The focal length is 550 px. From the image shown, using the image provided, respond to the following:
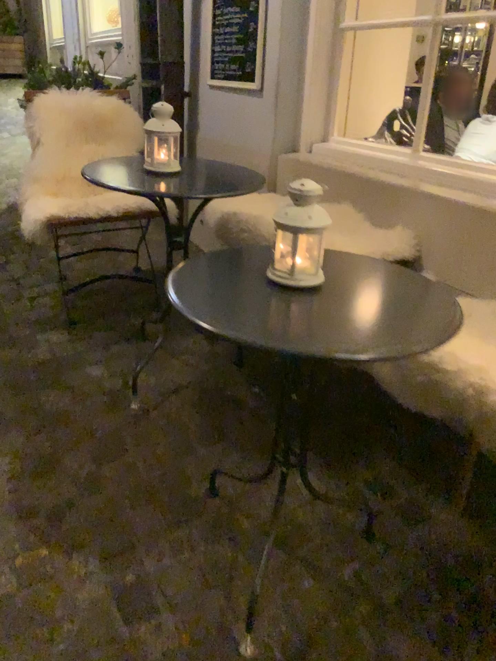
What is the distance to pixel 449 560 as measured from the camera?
143cm

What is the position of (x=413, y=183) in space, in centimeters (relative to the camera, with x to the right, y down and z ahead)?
(57, -48, 189)

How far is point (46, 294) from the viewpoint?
8.55 ft

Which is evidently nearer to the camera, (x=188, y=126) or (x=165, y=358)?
(x=165, y=358)

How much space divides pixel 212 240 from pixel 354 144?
0.80 meters

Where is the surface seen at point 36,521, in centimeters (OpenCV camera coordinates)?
(-57, 53, 148)

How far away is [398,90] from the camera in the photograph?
2.62 meters

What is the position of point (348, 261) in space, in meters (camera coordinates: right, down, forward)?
(0.25, -0.15, 1.33)

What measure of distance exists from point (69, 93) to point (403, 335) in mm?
2099

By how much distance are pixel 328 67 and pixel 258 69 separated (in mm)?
309

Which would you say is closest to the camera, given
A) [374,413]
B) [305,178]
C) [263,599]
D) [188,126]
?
[263,599]

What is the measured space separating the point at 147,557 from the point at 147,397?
0.67 meters

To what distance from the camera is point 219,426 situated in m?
1.84

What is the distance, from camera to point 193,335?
2.39m

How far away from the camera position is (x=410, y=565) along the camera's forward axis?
142 centimetres

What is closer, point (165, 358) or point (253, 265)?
point (253, 265)

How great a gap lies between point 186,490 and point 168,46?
235cm

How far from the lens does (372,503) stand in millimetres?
1577

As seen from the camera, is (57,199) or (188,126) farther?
(188,126)

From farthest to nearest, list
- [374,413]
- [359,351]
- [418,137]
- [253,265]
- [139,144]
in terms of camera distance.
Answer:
[139,144] → [418,137] → [374,413] → [253,265] → [359,351]

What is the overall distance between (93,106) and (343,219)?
1247 mm

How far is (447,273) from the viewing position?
173 centimetres

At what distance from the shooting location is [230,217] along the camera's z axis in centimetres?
214
